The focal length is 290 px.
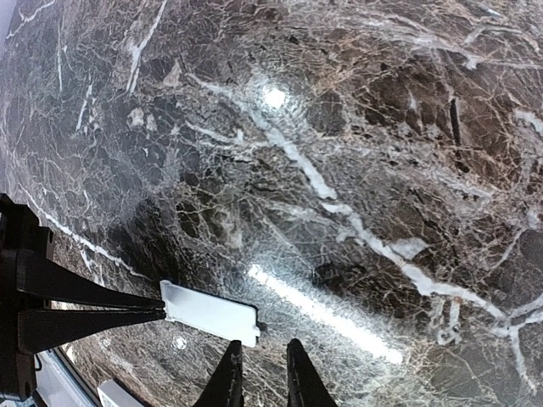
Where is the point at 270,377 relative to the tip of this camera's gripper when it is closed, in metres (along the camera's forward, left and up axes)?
(0.042, -0.003, -0.041)

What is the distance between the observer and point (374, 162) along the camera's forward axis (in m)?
0.10

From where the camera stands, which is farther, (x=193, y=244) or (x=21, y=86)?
(x=21, y=86)

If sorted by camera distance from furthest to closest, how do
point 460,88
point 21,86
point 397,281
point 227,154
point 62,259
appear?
1. point 21,86
2. point 62,259
3. point 227,154
4. point 397,281
5. point 460,88

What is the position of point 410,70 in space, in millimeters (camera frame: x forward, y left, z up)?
(89, -53, 49)

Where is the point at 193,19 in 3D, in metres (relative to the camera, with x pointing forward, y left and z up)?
(0.128, 0.037, 0.097)

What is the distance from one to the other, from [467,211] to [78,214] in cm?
25.1

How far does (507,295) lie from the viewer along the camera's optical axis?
0.265 feet

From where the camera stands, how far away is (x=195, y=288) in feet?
0.49

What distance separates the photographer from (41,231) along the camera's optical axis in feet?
0.47

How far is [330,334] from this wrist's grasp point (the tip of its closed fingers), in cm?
3.8

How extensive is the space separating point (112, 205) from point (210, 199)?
8.5 centimetres

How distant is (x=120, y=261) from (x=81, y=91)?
0.13 metres

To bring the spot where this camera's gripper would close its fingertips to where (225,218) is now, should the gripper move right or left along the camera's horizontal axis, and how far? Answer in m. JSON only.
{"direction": "left", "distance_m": 0.018}

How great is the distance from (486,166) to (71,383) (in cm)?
49.8

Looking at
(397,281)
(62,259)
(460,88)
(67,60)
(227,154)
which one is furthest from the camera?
(62,259)

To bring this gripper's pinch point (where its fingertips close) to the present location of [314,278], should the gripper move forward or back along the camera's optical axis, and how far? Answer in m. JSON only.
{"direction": "forward", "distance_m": 0.024}

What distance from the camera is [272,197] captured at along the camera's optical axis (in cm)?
12.2

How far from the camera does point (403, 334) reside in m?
0.10

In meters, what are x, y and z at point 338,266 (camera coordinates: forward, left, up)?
(0.112, -0.030, -0.025)

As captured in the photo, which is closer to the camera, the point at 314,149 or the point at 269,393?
the point at 314,149

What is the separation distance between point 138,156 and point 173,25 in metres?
0.08

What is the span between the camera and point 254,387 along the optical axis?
0.14 metres

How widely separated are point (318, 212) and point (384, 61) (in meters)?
0.06

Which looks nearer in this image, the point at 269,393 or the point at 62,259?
the point at 269,393

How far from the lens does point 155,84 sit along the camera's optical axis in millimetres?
145

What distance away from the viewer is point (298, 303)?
12.3cm
